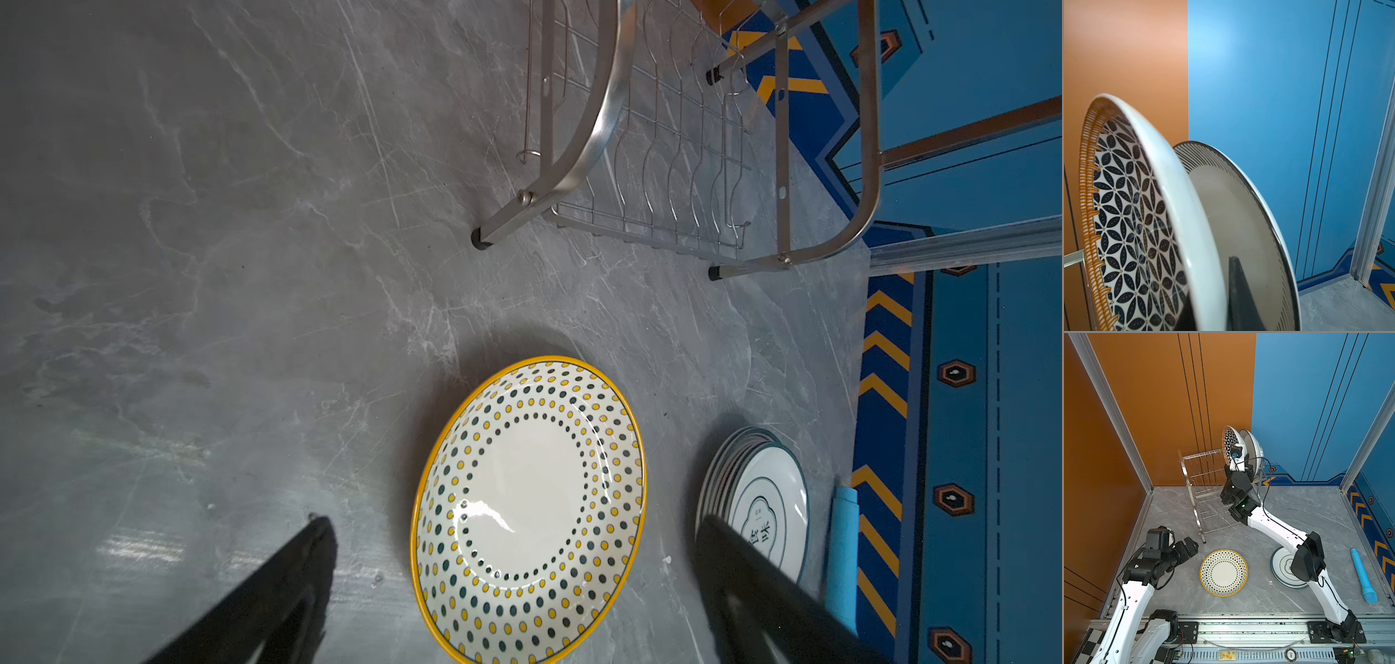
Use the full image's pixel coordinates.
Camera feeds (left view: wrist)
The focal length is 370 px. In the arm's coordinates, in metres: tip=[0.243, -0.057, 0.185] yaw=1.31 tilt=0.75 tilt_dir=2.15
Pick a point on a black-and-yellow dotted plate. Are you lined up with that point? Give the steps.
Black-and-yellow dotted plate: pixel (528, 505)
Spot straight below the gripper: (372, 426)
Gap right in the image ≈ 0.118 m
Gap up in the image ≈ -0.069 m
Image right, in the arm's axes = (cos(yaw), sin(yaw)) = (cos(1.31), sin(1.31)) = (0.258, 0.966)
Image up, in the arm's axes = (-sin(yaw), cos(yaw)) = (-0.966, 0.258)
Move = gap right × image right + gap up × image up = 0.118 × (0.258, 0.966) + (-0.069) × (-0.966, 0.258) = (0.097, 0.096) m
Target = tip + move = (0.243, -0.057) + (0.097, 0.096) = (0.340, 0.039) m
Distance to move = √(0.097² + 0.096²) = 0.136 m
Lined up (within 0.02 m)? 0.136 ≥ 0.02, so no
